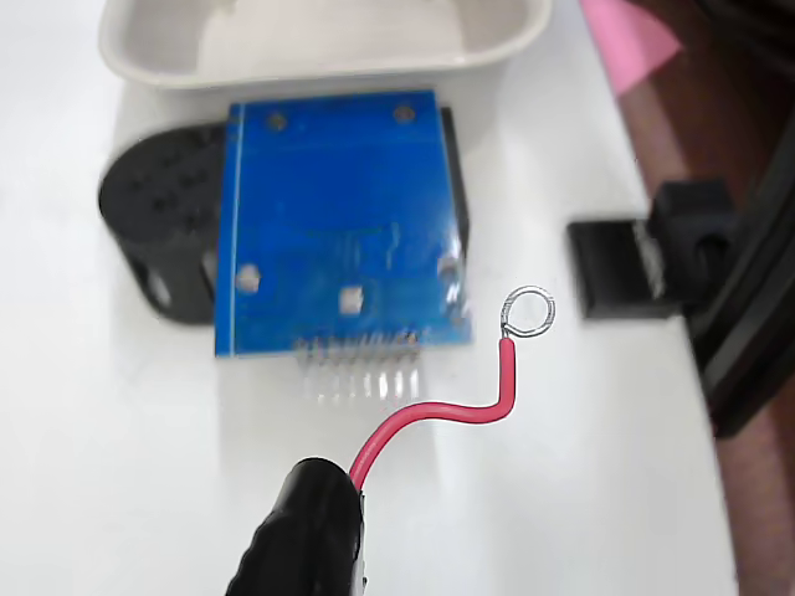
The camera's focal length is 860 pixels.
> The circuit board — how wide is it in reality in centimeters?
~8.9 centimetres.
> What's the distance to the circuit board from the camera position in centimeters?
~30.1 centimetres.
